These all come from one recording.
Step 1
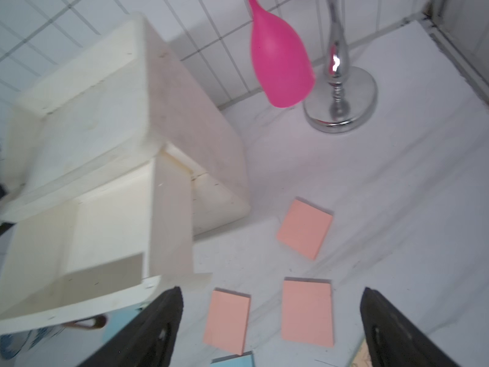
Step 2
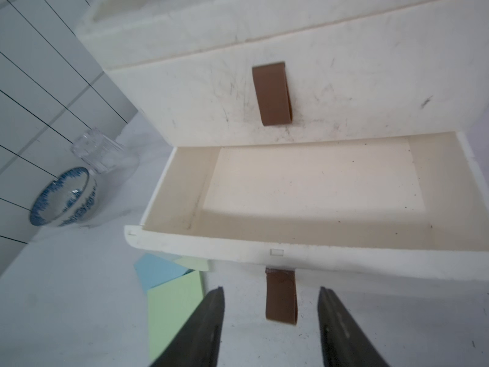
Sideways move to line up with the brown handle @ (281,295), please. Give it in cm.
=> About 0.6 centimeters right.
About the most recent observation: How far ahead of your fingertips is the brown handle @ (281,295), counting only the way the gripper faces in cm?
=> About 3.1 centimeters, forward only.
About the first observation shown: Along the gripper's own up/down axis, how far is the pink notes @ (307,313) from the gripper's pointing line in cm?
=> Shift 21.8 centimeters down to line up.
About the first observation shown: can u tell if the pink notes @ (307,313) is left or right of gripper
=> From what I can see, right.
